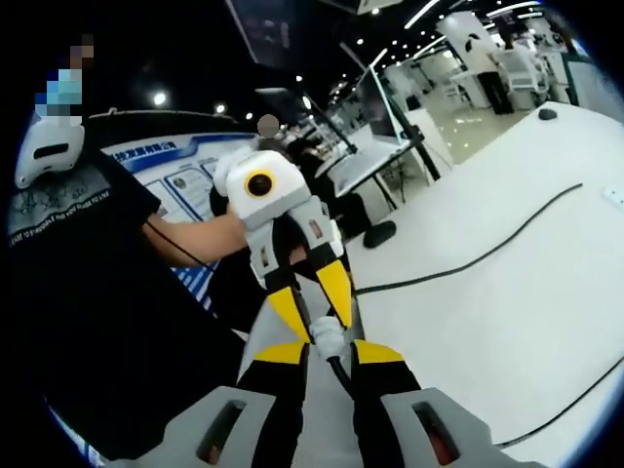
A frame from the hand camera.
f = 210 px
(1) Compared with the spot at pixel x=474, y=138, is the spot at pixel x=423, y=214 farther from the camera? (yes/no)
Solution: no
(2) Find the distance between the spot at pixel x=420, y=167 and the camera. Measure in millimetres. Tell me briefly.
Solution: That's 1921 millimetres.
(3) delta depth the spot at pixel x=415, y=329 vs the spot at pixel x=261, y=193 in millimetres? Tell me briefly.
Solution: Roughly 109 millimetres farther from the camera.
